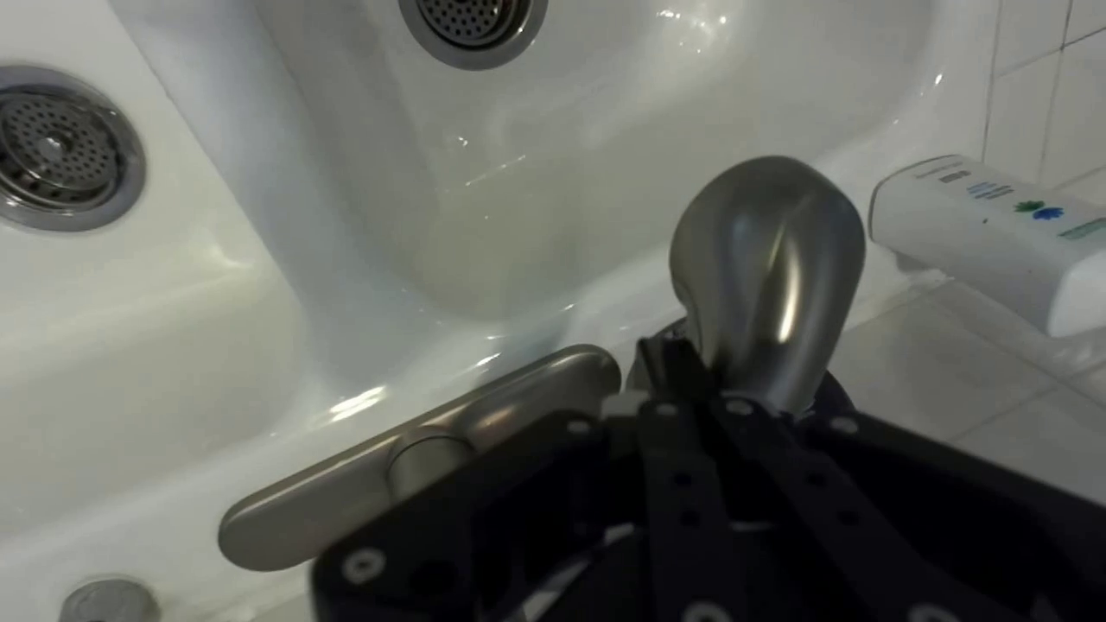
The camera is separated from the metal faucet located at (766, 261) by 154 mm.
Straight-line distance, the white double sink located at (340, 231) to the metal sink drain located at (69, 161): 254 mm.
